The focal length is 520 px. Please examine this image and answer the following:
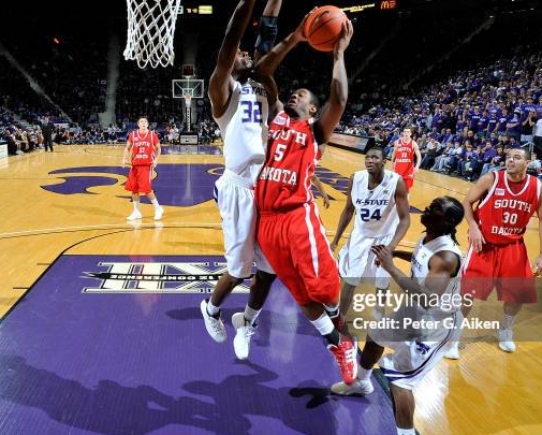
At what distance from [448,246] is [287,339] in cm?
200

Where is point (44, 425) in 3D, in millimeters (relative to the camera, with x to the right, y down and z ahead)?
(-1314, 1209, 3037)

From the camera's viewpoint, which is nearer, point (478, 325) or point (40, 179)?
point (478, 325)

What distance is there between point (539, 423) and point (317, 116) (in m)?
2.39

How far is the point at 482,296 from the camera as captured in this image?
4.21 metres

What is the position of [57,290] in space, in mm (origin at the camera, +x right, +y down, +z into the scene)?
(-2160, 739, 5300)

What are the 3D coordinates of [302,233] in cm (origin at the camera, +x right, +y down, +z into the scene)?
(18, 10, 307)

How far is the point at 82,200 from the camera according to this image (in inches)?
408

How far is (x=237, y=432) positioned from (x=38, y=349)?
1869 mm

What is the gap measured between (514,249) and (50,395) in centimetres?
358

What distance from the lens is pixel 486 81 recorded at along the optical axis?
20.8 m

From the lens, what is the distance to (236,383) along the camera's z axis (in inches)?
141

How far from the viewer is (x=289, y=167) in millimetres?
3116

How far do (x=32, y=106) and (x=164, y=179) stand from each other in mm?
19880

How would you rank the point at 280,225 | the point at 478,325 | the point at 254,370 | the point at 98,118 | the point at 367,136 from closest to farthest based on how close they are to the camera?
the point at 280,225, the point at 254,370, the point at 478,325, the point at 367,136, the point at 98,118

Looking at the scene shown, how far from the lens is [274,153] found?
3157mm

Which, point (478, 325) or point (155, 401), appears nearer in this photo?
point (155, 401)

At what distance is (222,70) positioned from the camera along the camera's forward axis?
295 centimetres

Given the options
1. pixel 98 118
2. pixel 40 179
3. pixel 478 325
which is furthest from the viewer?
pixel 98 118

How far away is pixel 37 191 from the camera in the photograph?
1133cm

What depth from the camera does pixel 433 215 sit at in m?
2.75

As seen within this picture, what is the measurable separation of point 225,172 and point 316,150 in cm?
67

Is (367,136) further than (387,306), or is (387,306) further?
(367,136)
